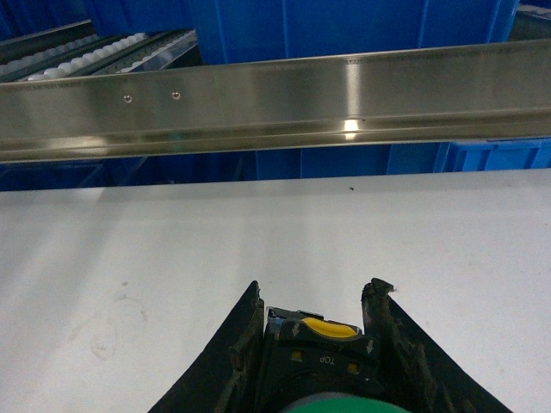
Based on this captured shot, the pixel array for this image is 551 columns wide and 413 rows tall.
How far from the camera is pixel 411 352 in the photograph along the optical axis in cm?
7.0

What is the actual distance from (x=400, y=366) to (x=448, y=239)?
361 millimetres

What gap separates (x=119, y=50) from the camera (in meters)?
0.717

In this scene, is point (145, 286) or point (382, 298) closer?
point (382, 298)

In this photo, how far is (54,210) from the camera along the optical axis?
1.619ft

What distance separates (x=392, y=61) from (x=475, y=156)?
0.562m

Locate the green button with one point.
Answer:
(344, 405)

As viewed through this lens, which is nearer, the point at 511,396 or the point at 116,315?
the point at 511,396

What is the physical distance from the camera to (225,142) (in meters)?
0.402

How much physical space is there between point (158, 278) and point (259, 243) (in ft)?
0.397

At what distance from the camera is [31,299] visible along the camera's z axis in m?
0.386

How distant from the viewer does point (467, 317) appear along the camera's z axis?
326mm

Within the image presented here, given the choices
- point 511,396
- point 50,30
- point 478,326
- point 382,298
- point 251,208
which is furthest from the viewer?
point 50,30

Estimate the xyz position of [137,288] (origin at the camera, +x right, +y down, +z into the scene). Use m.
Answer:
(-0.161, 0.085, 0.383)

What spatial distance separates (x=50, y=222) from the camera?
18.74 inches

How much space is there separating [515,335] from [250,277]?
257 millimetres

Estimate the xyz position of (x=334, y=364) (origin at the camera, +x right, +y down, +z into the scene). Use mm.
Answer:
(12, 35, 80)

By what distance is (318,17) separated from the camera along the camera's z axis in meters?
0.340
